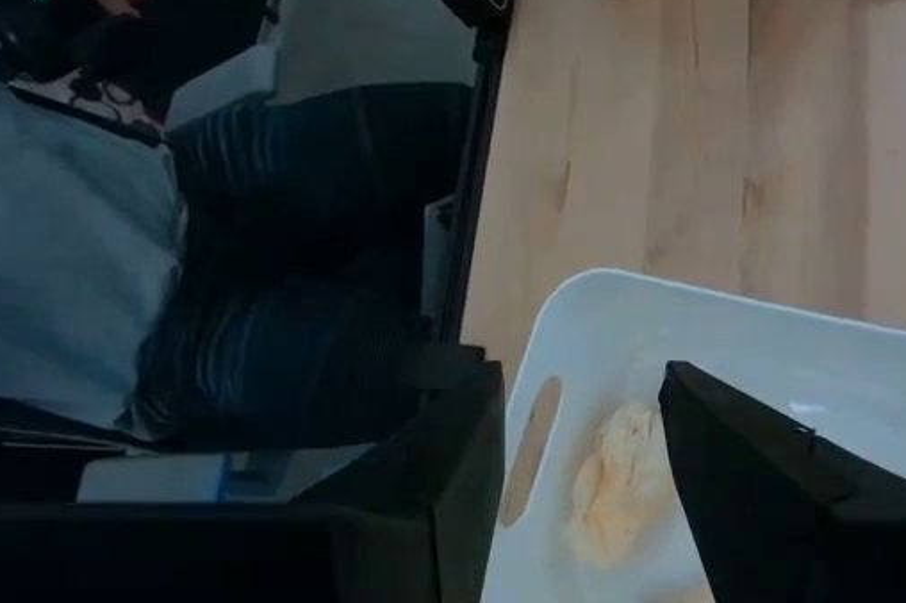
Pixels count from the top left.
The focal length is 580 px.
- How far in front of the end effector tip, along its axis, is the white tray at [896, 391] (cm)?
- The forward distance from the fingertips along the tool axis to the white tray at [896, 391] is 9.0 cm.
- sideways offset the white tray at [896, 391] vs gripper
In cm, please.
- The arm's lateral step to align the jaws with the white tray at [896, 391] is 12.2 cm right.
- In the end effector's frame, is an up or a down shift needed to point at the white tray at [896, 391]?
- To aim directly at the white tray at [896, 391], the end effector must shift, in its own frame, down.
